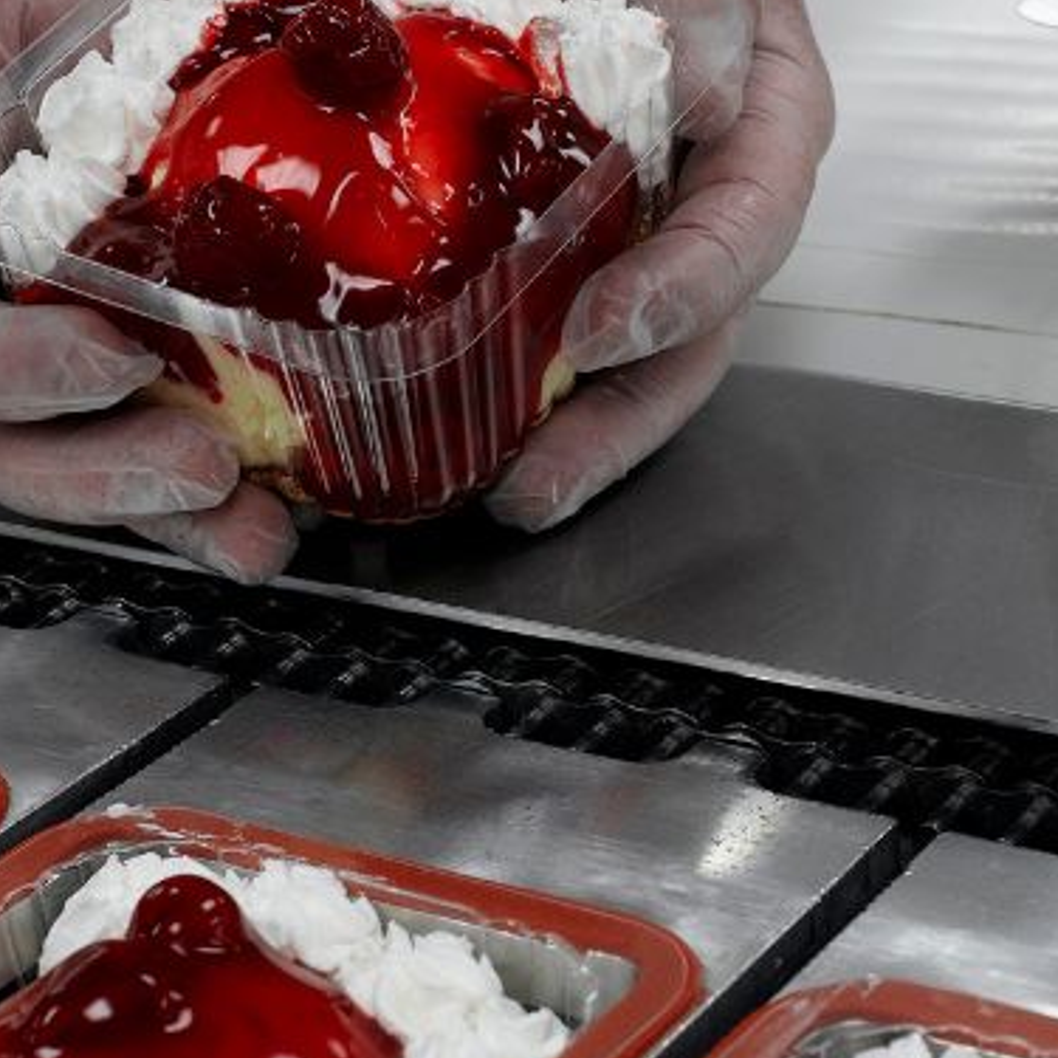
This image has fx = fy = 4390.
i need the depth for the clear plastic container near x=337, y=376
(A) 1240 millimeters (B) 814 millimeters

(B)

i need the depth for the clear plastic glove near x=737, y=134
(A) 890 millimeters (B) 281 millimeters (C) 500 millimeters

(A)

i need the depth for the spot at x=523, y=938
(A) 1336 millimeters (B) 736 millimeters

(B)

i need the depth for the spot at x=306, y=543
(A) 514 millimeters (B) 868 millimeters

(B)

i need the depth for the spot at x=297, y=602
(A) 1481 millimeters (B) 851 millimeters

(B)

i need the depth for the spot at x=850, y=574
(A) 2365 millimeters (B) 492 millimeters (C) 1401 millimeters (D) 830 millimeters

(D)

